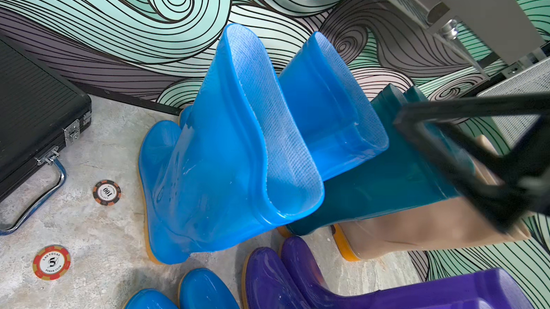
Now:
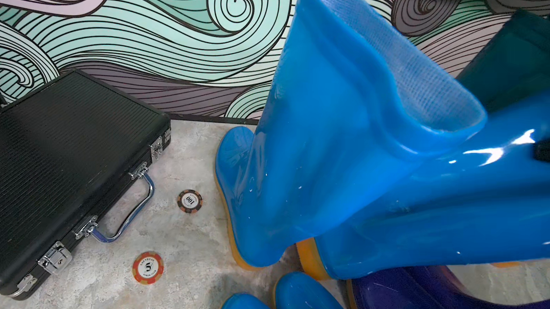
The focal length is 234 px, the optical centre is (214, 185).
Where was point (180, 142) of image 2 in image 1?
[103, 125]
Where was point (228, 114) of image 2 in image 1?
[160, 100]
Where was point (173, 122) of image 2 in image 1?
[96, 101]
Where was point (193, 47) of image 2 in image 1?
[125, 23]
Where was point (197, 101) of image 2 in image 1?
[126, 80]
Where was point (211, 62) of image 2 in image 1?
[144, 44]
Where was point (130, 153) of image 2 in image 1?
[36, 137]
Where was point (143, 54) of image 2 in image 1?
[62, 14]
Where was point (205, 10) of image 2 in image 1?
out of view
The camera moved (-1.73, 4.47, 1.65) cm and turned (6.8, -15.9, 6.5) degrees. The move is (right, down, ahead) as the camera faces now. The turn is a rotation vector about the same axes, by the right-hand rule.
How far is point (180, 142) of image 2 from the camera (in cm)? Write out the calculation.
Match in image 1: (103, 125)
Lens distortion: small
Corrected for the turn = (103, 125) rotated by (-6.8, 15.9, -6.5) degrees = (172, 166)
Parallax in y = 166 - 142 = 24 px
Pixels from centre = 166 - 185 = -19 px
Depth = (focal length * move down - pixels from centre * move ahead) / parallax = (234 * 4.47 - (-19) * 1.65) / 24 = (1045.98 - (-31.35)) / 24 = 1077.33 / 24 = 44.9 cm
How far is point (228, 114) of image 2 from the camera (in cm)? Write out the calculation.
Match in image 1: (160, 100)
Lens distortion: small
Corrected for the turn = (160, 100) rotated by (-6.8, 15.9, -6.5) degrees = (219, 135)
Parallax in y = 135 - 114 = 21 px
Pixels from centre = 135 - 185 = -50 px
Depth = (focal length * move down - pixels from centre * move ahead) / parallax = (234 * 4.47 - (-50) * 1.65) / 21 = (1045.98 - (-82.5)) / 21 = 1128.48 / 21 = 53.7 cm
